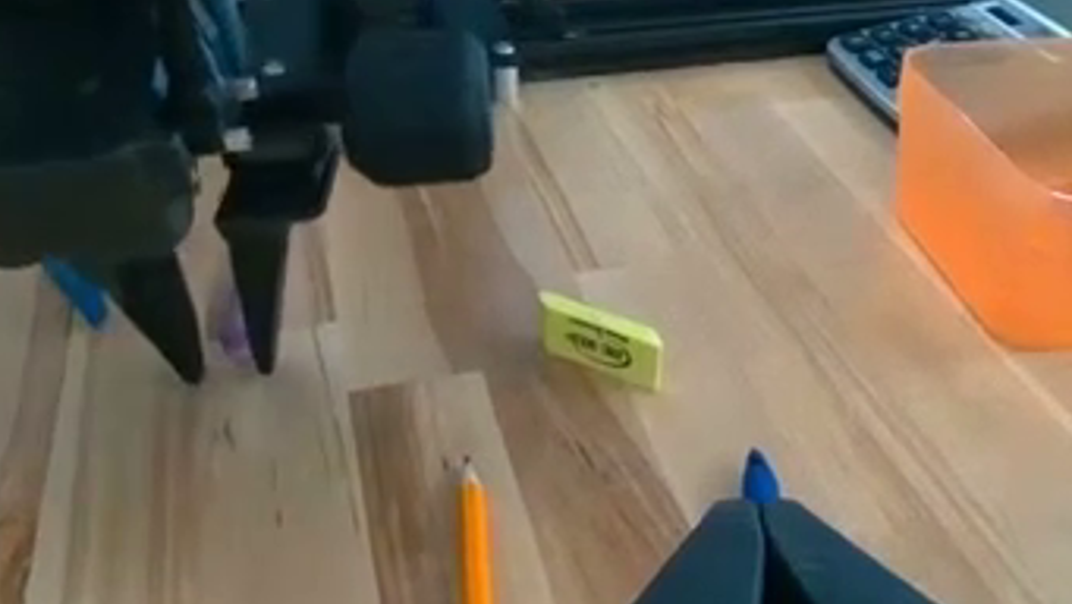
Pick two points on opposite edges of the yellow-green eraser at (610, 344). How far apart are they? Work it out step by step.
Actual size ≈ 4.5 cm
Edge pixels: (540, 318), (660, 363)
Size in pixels = sqrt((660 - 540)^2 + (363 - 318)^2) = 128 px
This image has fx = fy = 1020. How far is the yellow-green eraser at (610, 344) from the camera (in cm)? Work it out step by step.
Distance = focal length * actual size / size in pixels = 1020 * 4.5 / 128 = 35.9 cm
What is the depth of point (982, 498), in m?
0.31
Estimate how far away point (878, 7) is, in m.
0.58
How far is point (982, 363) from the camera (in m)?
0.36
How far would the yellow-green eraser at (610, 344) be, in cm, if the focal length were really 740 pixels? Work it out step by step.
Distance = focal length * actual size / size in pixels = 740 * 4.5 / 128 = 26.0 cm
